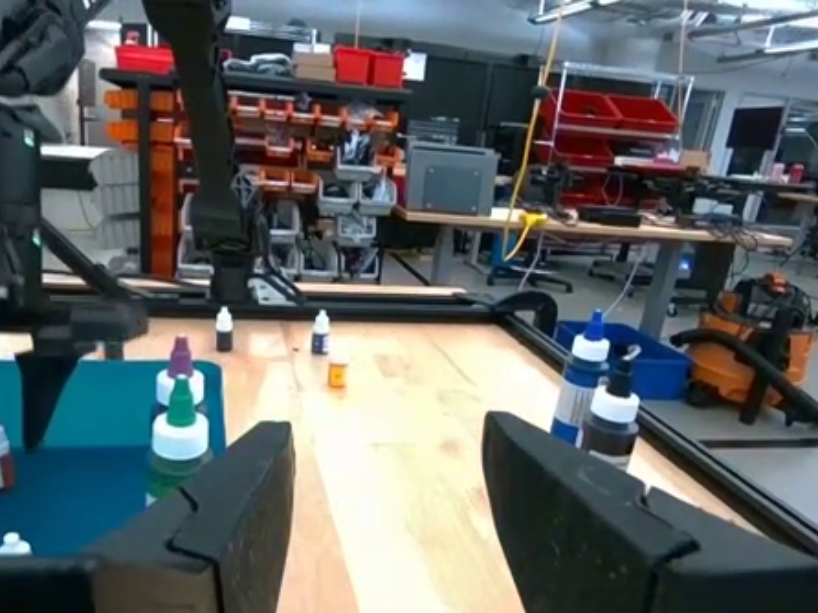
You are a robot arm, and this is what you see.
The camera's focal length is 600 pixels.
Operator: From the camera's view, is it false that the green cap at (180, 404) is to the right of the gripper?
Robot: Yes
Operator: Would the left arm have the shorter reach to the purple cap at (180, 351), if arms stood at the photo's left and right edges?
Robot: Yes
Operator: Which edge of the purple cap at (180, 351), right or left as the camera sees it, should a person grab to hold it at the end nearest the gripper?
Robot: Right
